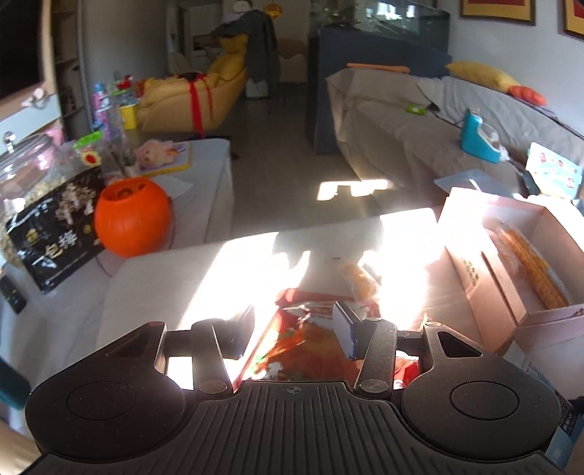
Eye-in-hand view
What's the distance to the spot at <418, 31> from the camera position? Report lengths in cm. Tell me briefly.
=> From the lens, the spot at <418, 31> is about 139.2 cm away.
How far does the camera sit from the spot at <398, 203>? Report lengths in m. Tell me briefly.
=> Along the camera's viewing axis, the spot at <398, 203> is 1.008 m out.
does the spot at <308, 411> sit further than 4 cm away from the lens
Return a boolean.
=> True
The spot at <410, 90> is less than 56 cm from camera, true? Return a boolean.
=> False
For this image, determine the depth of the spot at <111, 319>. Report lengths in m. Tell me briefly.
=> Measured from the camera, the spot at <111, 319> is 0.227 m away.
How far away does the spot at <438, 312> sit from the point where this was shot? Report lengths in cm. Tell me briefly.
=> Along the camera's viewing axis, the spot at <438, 312> is 23.7 cm out.
